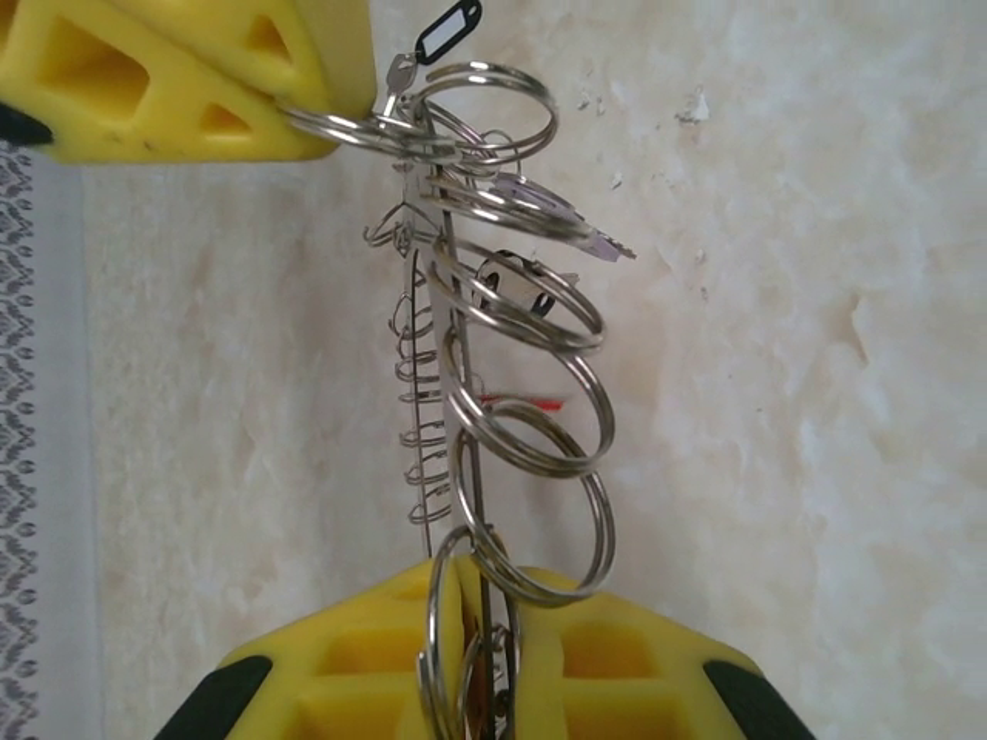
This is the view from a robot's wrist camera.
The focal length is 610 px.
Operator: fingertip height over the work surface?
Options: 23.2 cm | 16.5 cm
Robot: 16.5 cm
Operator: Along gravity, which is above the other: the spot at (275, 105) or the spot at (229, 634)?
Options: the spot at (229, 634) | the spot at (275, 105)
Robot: the spot at (275, 105)
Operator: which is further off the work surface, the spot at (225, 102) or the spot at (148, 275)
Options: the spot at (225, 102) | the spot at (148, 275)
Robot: the spot at (225, 102)
